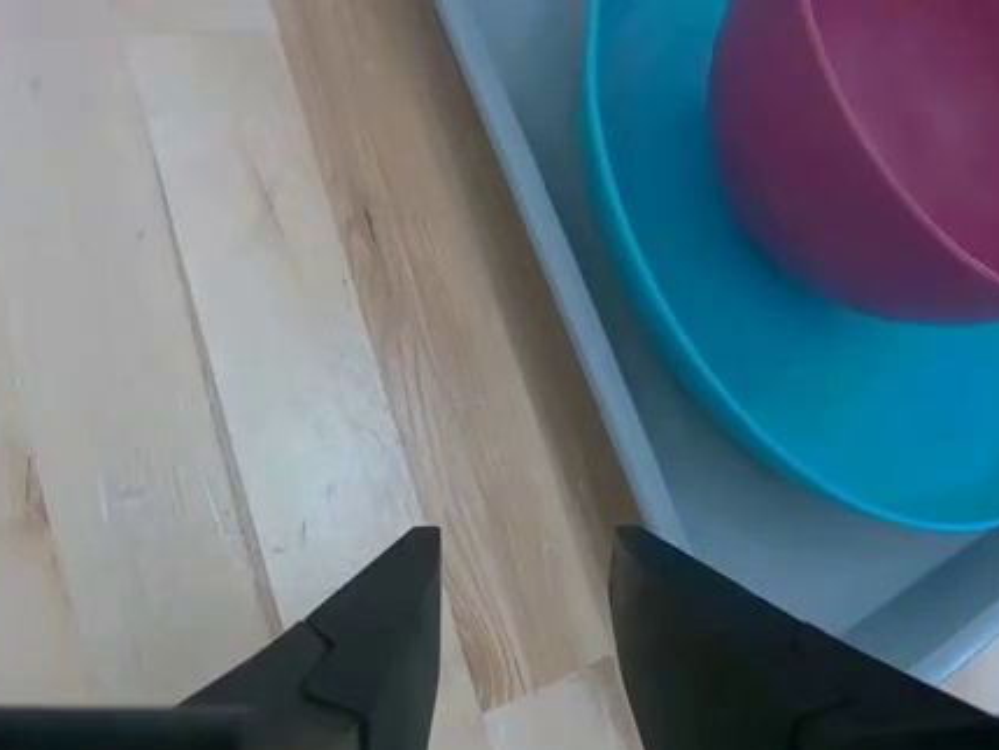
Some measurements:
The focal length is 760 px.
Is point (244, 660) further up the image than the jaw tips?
No

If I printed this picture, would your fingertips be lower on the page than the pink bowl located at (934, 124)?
Yes

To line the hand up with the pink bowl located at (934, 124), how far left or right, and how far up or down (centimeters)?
Right: 16.7 centimeters, then up: 6.2 centimeters

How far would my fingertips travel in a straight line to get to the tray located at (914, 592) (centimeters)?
23.1 centimeters

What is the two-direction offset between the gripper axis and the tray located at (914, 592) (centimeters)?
Right: 15.6 centimeters, then down: 9.7 centimeters

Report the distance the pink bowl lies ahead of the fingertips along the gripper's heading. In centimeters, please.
20.4 centimeters

